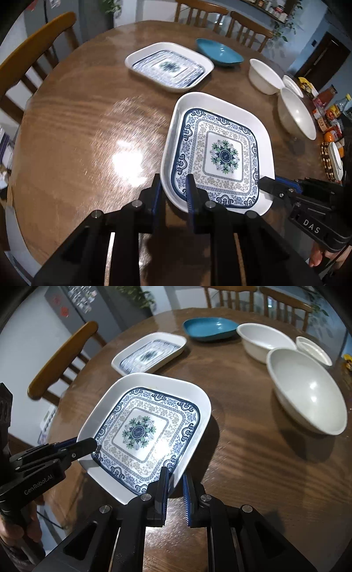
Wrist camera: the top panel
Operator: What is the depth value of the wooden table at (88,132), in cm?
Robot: 16.0 cm.
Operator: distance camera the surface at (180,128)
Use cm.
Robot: 15.7 cm.
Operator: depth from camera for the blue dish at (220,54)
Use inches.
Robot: 12.6 in.
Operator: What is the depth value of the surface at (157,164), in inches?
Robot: 6.3 in.
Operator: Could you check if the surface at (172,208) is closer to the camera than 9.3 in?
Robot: Yes.
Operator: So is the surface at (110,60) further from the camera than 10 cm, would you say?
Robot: Yes.
